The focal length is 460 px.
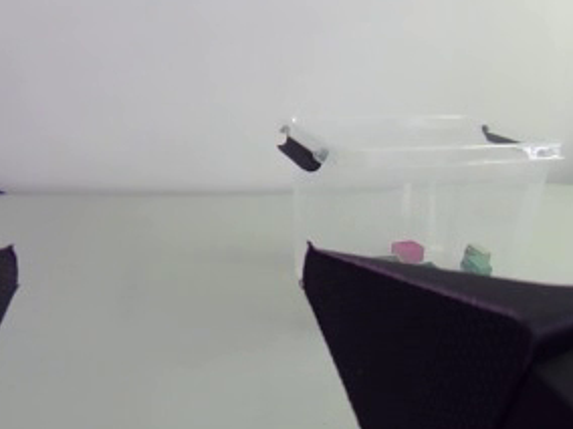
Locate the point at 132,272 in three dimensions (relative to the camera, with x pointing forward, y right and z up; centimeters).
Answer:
(50.9, -17.6, -7.1)

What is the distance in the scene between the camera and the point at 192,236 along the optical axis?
2.052ft

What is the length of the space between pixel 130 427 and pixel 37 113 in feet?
2.041

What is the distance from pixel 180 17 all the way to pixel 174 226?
355mm

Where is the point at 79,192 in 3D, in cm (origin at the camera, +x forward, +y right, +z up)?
(76.3, -37.0, 3.5)

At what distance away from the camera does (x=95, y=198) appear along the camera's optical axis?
2.425 ft

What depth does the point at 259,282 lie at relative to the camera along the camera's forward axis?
51.6 centimetres

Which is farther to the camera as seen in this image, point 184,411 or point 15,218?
point 15,218

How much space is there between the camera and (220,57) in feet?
2.435

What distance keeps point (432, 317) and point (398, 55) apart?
0.828 meters

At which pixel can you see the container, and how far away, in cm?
(420,174), 37.6 cm

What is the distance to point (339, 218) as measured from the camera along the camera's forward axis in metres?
0.390

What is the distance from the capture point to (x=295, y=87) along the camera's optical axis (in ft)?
2.589

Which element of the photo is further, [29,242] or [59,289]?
[29,242]

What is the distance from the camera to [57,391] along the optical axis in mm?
305

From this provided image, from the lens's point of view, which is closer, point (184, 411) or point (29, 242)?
point (184, 411)

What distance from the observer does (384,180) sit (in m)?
0.374

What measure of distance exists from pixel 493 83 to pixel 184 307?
78.2 cm
